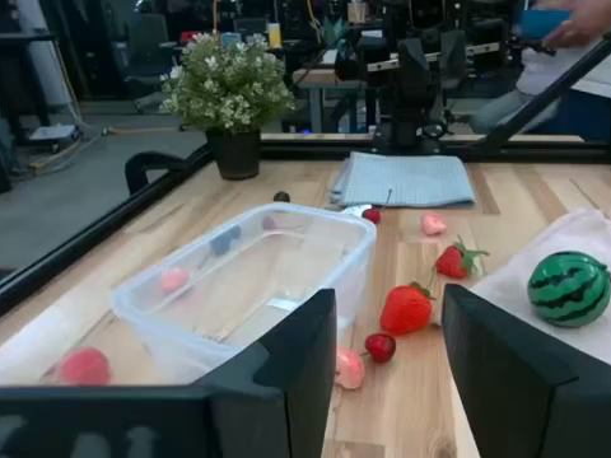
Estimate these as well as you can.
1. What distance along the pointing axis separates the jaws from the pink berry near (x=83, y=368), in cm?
14cm
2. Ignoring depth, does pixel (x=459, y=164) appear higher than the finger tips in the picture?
Yes
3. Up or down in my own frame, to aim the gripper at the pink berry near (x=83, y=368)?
Down
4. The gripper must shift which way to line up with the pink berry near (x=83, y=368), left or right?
Left
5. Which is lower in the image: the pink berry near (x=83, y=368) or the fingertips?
The pink berry near (x=83, y=368)
